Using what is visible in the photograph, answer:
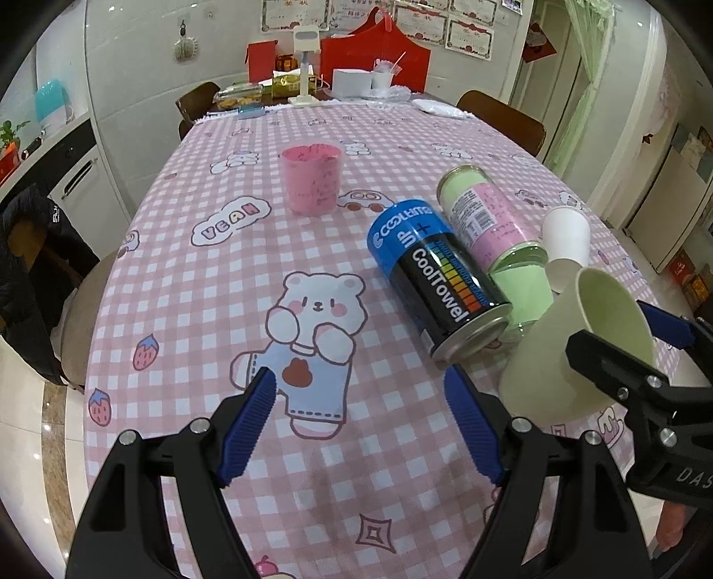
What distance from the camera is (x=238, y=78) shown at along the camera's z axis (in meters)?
0.77

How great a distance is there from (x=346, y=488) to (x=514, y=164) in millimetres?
627

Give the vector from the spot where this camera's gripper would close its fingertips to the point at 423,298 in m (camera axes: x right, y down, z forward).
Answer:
(0.040, -0.034, 0.037)

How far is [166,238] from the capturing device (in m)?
0.24

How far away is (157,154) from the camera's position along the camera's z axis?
892 mm

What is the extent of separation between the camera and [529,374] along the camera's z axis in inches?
5.32

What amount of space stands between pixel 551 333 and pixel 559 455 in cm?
7.8

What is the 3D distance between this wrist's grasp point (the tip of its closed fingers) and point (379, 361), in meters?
0.06

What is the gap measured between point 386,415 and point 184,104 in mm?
807

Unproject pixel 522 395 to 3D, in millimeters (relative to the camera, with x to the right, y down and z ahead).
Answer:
(102, 61, 142)

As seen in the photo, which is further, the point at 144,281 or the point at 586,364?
the point at 144,281

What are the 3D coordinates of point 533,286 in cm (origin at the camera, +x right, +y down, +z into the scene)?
(12.7, -0.9, 17.2)

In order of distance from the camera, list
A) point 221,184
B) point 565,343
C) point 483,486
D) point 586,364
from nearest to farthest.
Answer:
point 586,364 < point 565,343 < point 483,486 < point 221,184

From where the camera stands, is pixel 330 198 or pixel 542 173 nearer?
pixel 330 198

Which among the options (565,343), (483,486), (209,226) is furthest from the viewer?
(209,226)

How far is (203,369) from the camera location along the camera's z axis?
171 millimetres

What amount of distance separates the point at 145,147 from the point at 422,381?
1.44m

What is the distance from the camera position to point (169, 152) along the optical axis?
0.92 metres

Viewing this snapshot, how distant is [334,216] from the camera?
0.929 feet

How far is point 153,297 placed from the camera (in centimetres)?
20.0

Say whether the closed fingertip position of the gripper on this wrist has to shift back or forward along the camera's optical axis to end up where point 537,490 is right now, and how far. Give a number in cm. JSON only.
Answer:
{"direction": "back", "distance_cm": 8.6}

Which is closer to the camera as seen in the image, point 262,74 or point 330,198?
point 330,198

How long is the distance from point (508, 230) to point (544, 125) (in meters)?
2.38

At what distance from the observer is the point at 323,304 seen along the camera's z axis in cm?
21.6

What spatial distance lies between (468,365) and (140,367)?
25.8cm

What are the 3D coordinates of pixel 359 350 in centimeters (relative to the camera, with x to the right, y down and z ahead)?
(0.0, 3.8, 19.4)

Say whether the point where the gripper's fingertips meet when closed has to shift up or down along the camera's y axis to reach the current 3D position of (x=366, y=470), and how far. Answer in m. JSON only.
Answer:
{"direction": "down", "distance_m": 0.070}
